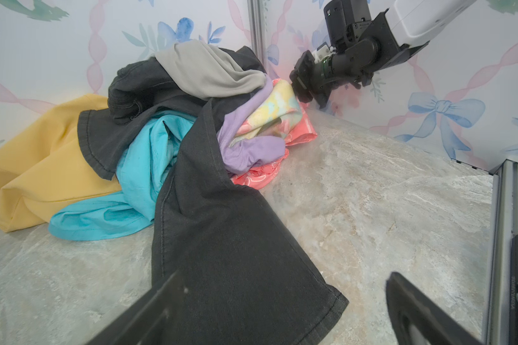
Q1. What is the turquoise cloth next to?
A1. The turquoise cloth is next to the yellow cloth, on its right.

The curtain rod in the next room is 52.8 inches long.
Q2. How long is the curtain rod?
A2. The curtain rod is 52.8 inches long.

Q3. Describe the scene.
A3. A jumbled pile of clothes and cloths in several colours lies on a pale, marbled surface. Behind it are light walls with a ribbon and bow pattern. A black and white robot arm reaches in from the upper right.

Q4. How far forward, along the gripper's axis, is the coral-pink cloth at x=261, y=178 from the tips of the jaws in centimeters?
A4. 28.9cm

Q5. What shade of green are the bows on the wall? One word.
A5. Blue

